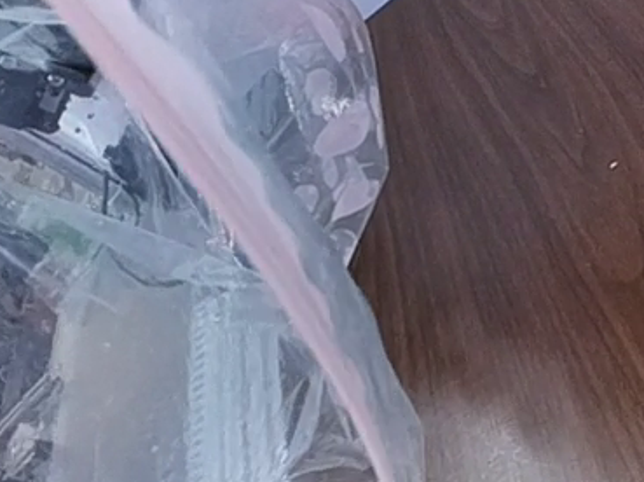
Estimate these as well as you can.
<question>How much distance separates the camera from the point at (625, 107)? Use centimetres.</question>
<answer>Approx. 32.5 centimetres.</answer>
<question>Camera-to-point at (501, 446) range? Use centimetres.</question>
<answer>Approx. 29.1 centimetres.</answer>
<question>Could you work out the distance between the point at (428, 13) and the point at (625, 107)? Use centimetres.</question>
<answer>Approx. 26.7 centimetres.</answer>
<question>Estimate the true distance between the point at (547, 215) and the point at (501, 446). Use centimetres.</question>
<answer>Approx. 13.8 centimetres.</answer>
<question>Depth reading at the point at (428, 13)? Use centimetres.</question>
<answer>Approx. 53.8 centimetres.</answer>
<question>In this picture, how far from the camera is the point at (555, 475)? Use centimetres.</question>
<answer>Approx. 26.0 centimetres.</answer>
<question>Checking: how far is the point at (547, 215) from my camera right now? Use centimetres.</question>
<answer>Approx. 33.5 centimetres.</answer>
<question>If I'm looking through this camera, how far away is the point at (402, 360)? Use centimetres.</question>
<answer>Approx. 36.9 centimetres.</answer>
